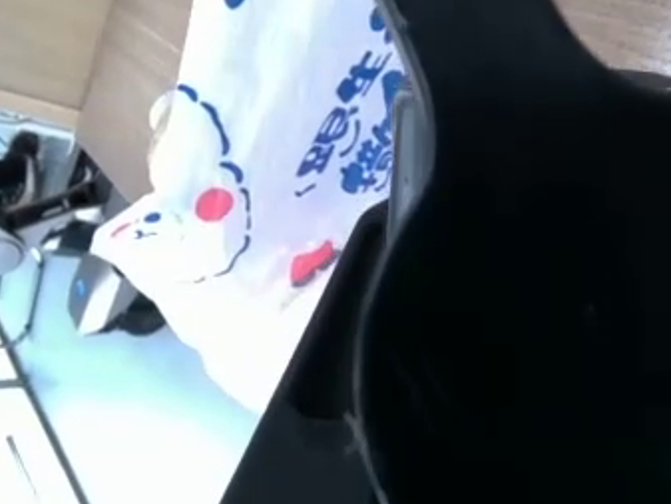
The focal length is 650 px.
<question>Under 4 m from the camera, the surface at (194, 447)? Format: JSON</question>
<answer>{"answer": true}</answer>
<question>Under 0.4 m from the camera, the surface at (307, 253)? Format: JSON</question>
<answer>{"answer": true}</answer>
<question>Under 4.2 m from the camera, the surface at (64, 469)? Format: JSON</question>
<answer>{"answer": true}</answer>
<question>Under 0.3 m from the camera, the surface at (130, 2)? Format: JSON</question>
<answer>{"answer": false}</answer>
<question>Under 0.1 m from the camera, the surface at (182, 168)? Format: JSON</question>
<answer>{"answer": false}</answer>
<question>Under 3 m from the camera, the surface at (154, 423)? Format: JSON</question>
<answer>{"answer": true}</answer>
